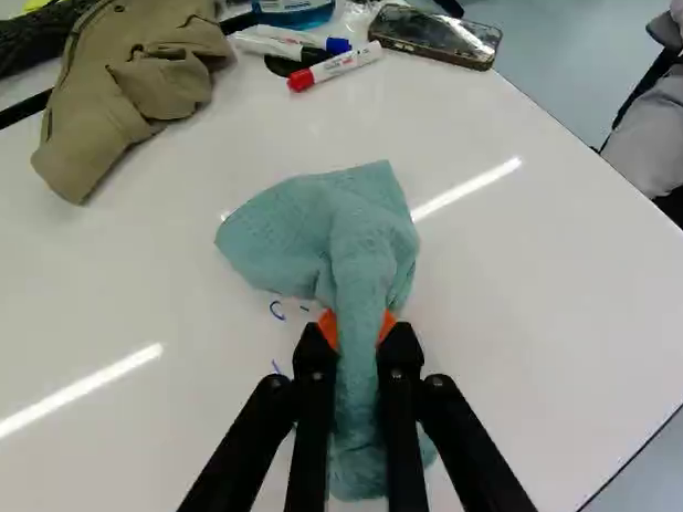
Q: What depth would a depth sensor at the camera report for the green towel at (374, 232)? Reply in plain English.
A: The distance from the camera to the green towel at (374, 232) is 14.7 centimeters.
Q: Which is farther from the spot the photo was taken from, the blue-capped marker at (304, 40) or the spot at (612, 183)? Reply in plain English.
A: Seen from the camera, of the blue-capped marker at (304, 40) and the spot at (612, 183) the further one is the blue-capped marker at (304, 40).
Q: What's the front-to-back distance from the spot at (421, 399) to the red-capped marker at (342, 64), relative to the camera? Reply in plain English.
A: From the viewpoint, the red-capped marker at (342, 64) is farther than the spot at (421, 399) by approximately 20.3 centimeters.
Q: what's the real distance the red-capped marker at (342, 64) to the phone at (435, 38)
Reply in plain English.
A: The red-capped marker at (342, 64) and the phone at (435, 38) are 12.9 centimeters apart.
